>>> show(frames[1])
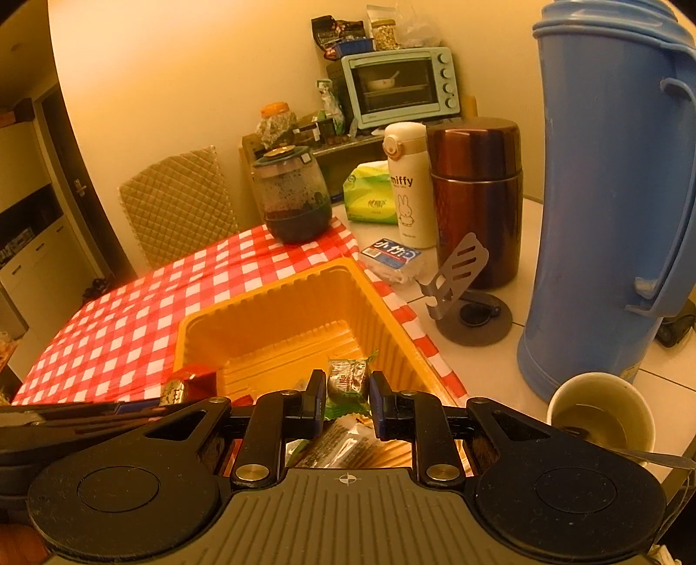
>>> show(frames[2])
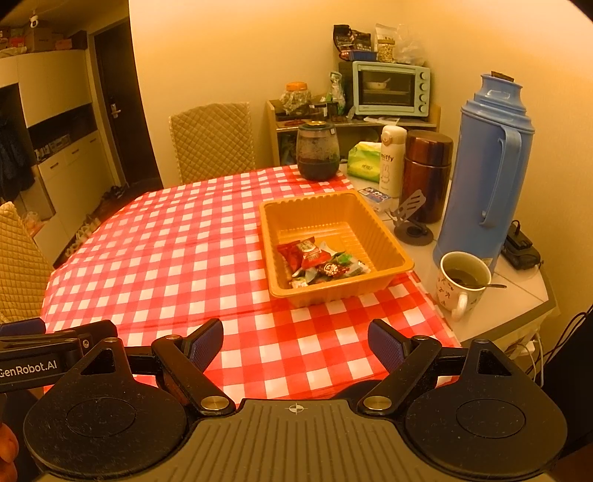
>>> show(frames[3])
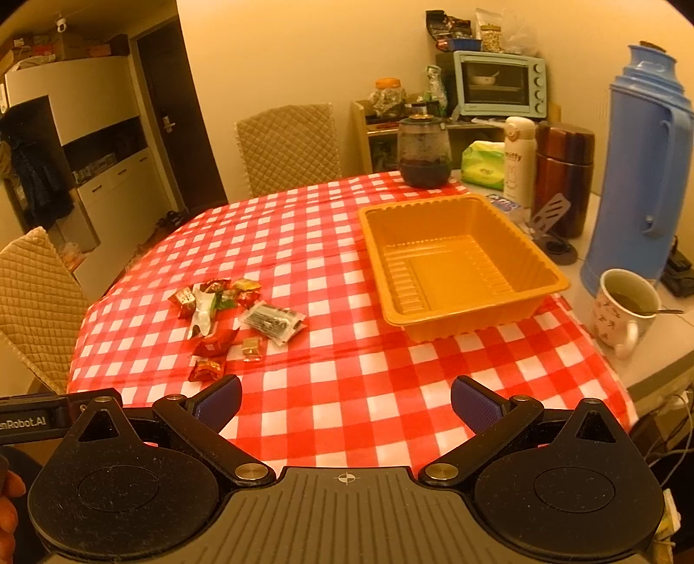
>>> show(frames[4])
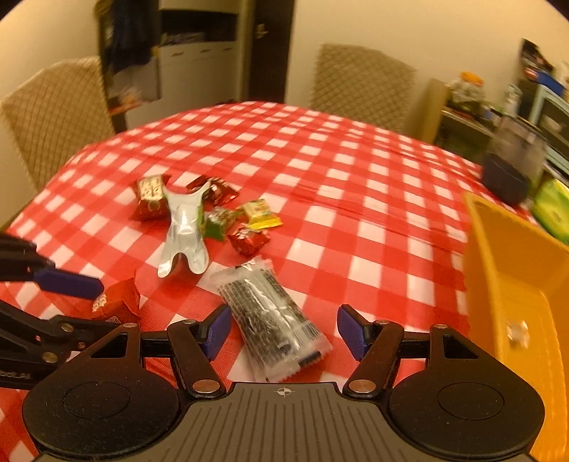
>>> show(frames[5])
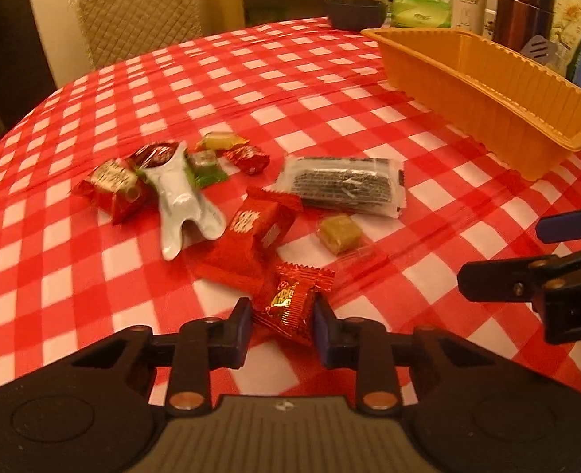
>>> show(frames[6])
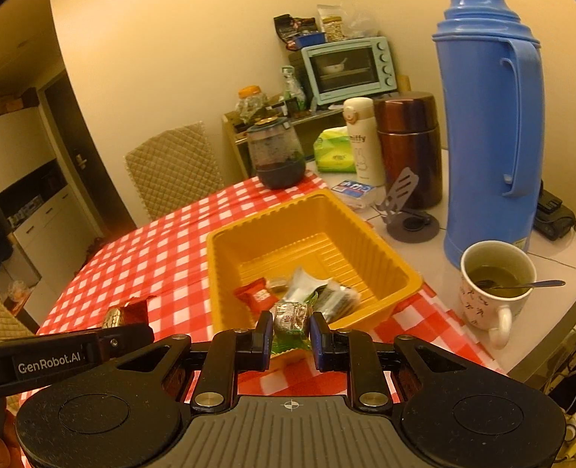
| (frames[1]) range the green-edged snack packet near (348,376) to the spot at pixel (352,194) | 49.9 cm |
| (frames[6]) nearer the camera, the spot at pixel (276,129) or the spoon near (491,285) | The spoon near (491,285) |
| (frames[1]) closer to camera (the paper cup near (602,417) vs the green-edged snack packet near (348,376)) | The green-edged snack packet |
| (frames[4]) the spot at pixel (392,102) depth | 93.4 cm |
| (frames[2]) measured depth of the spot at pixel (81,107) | 203.7 cm |
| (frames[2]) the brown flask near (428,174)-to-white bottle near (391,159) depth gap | 10.2 cm |
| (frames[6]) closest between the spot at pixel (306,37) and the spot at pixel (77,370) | The spot at pixel (77,370) |
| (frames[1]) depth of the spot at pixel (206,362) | 33.5 cm |
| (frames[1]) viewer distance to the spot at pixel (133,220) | 104.0 cm |
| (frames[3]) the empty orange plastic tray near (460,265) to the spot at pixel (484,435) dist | 42.3 cm |
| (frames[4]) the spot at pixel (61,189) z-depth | 27.3 cm |
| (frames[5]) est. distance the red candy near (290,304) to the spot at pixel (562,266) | 11.6 cm |
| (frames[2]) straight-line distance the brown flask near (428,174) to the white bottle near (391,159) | 12.9 cm |
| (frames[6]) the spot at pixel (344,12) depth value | 106.9 cm |
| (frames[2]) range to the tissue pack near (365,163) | 76.8 cm |
